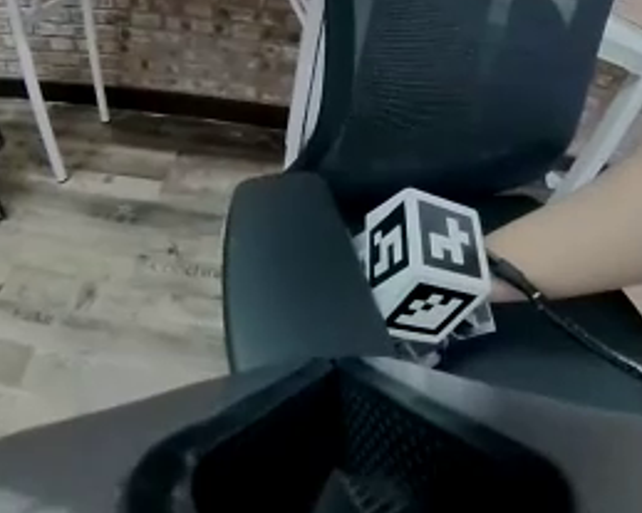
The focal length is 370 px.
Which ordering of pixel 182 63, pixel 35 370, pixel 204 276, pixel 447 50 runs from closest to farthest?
1. pixel 447 50
2. pixel 35 370
3. pixel 204 276
4. pixel 182 63

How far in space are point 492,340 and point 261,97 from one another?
1149 millimetres

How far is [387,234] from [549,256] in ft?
0.391

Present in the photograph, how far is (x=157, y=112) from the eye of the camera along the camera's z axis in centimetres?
126.7

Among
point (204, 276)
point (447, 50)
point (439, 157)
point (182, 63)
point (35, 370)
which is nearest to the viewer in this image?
point (447, 50)

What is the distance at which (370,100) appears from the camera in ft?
1.210

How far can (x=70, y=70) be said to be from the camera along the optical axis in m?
1.118

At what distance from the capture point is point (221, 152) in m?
1.202

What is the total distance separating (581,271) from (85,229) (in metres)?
1.080

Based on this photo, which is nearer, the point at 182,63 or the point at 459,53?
the point at 459,53

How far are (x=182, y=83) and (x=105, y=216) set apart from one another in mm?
577

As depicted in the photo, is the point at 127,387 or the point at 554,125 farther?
the point at 127,387

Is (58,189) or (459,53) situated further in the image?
(58,189)

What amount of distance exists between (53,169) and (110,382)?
0.679m

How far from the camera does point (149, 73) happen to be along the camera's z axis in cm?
115.0

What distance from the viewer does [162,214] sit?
1002mm

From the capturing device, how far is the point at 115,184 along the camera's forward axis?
1.032 meters

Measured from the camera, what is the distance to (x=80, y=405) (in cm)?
68.4

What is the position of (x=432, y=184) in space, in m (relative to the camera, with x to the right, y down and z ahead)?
(0.151, -0.094, 0.481)

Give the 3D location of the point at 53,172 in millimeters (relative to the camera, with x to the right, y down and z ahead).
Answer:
(-853, -235, 1009)

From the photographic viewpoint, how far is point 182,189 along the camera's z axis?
107.2cm

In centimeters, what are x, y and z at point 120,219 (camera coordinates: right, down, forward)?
(-56.1, -8.8, 96.4)

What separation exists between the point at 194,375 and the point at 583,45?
91.0cm
